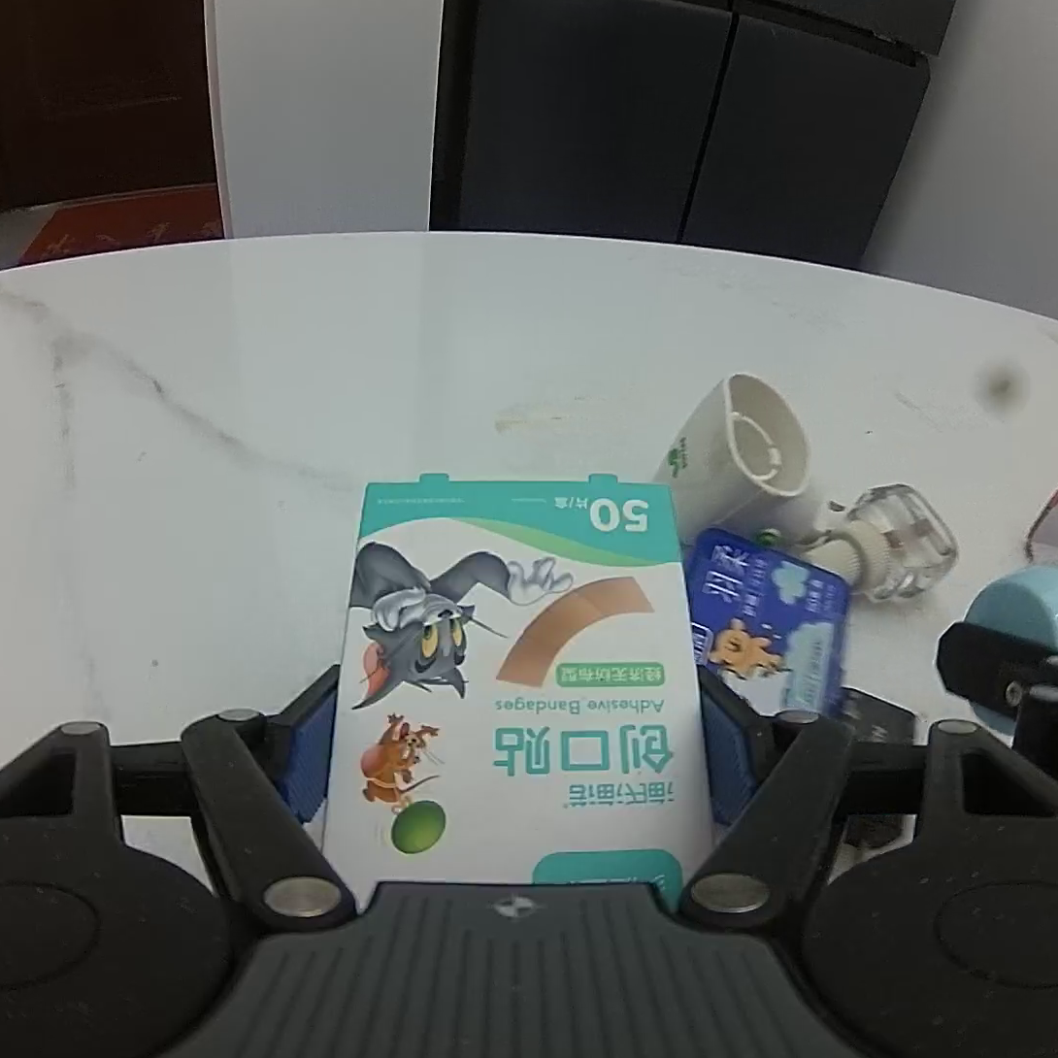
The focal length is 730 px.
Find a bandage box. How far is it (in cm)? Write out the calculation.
Pixel: (518, 678)
Edges: (338, 690), (696, 690)
Apparent size = 696 - 338 = 358 px
Real size ≈ 6.5 cm
Distance = focal length × real size / apparent size = 730 × 6.5 / 358 = 13.3 cm
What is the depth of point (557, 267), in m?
0.390
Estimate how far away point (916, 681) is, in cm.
24.1
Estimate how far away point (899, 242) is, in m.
1.227
